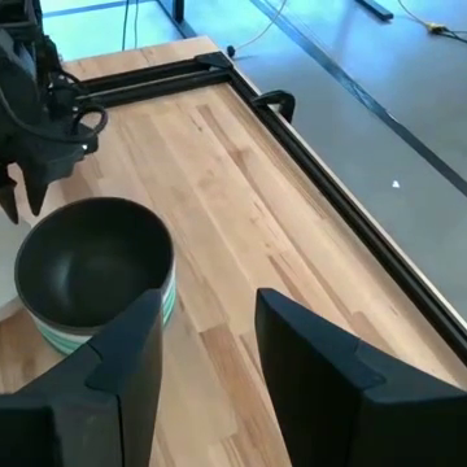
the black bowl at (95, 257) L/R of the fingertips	left
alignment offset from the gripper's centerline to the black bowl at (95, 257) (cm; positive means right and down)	-10, 13
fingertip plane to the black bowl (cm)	33
